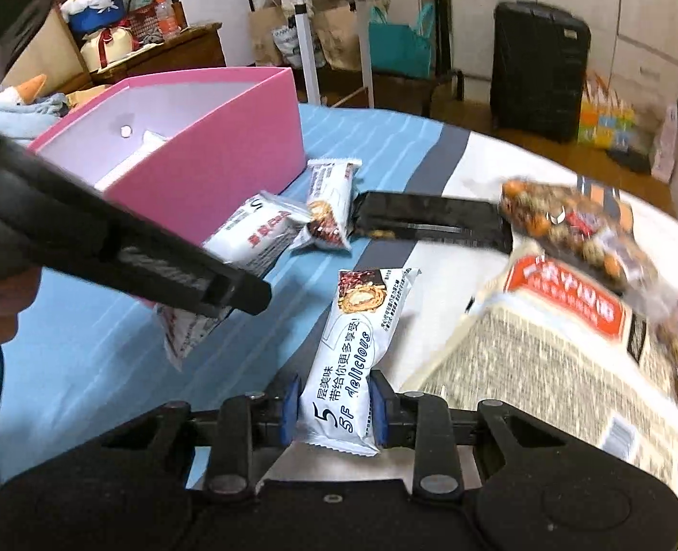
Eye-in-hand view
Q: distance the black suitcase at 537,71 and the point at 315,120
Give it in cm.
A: 111.3
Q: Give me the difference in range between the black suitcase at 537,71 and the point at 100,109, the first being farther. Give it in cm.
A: 65.6
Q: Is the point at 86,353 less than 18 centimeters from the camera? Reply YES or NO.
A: NO
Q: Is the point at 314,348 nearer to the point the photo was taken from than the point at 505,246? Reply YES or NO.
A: YES
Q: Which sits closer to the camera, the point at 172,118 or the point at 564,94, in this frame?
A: point at 172,118
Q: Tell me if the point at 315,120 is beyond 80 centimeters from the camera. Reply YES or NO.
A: NO
